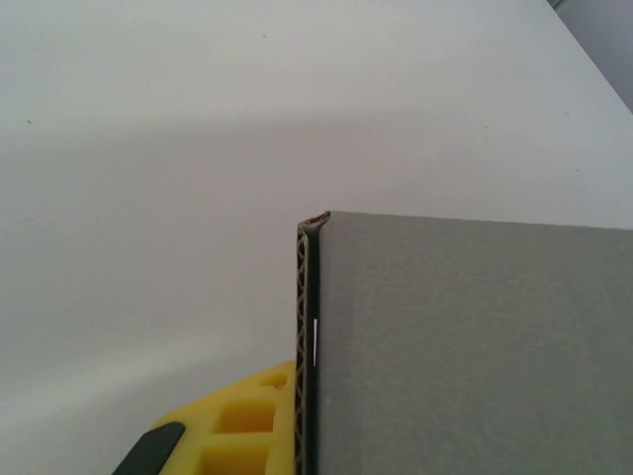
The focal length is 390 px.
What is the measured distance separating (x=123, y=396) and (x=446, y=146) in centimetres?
32.7

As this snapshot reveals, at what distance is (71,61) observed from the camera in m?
0.259

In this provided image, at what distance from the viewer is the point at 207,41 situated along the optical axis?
31.2cm

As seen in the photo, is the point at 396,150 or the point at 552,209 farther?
the point at 552,209

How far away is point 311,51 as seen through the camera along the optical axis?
35.3 cm

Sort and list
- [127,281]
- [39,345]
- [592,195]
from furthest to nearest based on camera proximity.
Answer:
[592,195], [127,281], [39,345]

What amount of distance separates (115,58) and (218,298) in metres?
0.188

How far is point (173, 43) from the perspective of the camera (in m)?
0.299

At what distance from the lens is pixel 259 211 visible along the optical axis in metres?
0.264

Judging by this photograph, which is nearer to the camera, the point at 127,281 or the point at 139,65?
the point at 127,281

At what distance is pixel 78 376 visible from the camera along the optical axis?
0.617 ft

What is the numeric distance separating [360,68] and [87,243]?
0.283m

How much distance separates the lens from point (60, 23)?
0.269 meters

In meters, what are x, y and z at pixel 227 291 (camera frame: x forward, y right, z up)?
(0.233, -0.051, -0.032)

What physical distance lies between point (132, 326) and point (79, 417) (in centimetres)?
4.7

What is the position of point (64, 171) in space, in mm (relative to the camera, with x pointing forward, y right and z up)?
(227, -147, 39)

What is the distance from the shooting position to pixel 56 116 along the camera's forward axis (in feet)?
0.786

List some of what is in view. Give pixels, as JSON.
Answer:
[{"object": "grey panel", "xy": [475, 346]}]
